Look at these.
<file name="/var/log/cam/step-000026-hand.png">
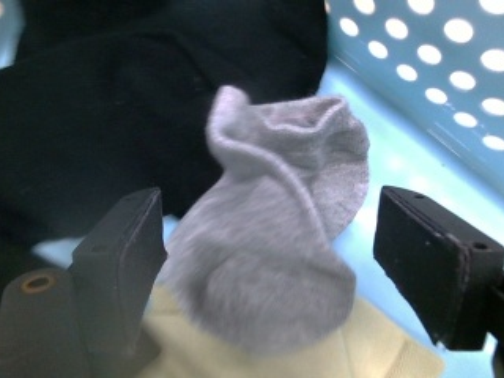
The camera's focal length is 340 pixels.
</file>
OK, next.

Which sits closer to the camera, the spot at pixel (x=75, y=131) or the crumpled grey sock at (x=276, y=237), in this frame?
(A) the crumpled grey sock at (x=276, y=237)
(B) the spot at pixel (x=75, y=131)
A
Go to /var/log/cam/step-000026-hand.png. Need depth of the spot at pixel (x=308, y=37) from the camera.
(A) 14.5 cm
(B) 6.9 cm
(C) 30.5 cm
A
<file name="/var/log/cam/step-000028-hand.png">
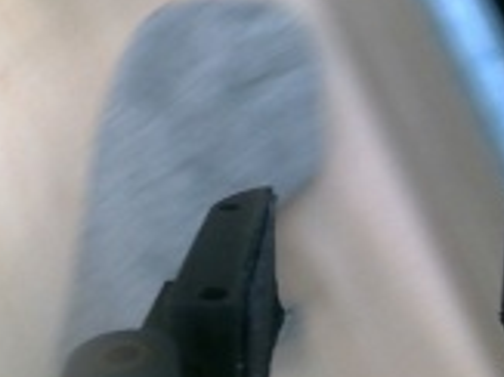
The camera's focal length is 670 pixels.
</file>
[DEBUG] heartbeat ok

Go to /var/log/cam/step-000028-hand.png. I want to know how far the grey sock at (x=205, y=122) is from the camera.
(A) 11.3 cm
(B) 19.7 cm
B
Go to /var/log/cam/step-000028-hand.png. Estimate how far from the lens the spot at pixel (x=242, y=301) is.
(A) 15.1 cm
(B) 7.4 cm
B
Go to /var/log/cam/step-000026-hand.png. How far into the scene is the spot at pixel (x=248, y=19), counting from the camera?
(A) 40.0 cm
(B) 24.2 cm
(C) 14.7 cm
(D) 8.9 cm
C
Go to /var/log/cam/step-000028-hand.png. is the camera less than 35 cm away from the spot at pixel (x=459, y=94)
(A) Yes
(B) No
A
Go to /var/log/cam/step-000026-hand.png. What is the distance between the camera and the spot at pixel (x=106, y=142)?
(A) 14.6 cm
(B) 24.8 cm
A
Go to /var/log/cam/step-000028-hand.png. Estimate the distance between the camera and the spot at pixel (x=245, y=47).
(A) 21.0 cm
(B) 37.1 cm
A
